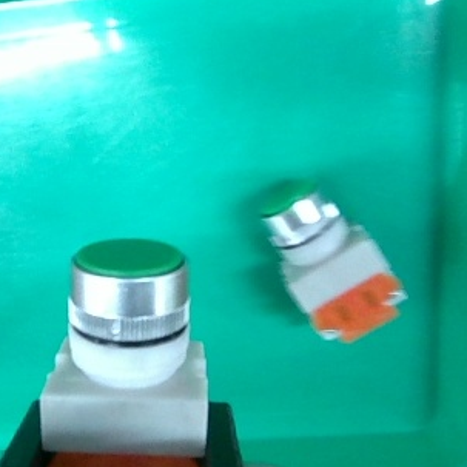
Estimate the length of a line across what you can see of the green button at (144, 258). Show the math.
Real size ~ 2.5 cm
Opposite edges: (74, 258), (184, 258)
Apparent size = 184 - 74 = 110 px
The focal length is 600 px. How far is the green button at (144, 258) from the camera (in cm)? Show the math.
Depth = focal length * real size / apparent size = 600 * 2.5 / 110 = 13.6 cm
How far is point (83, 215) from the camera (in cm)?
26.6
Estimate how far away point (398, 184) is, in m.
0.252
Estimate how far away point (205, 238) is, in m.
0.265
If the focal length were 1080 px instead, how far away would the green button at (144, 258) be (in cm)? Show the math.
Depth = focal length * real size / apparent size = 1080 * 2.5 / 110 = 24.5 cm
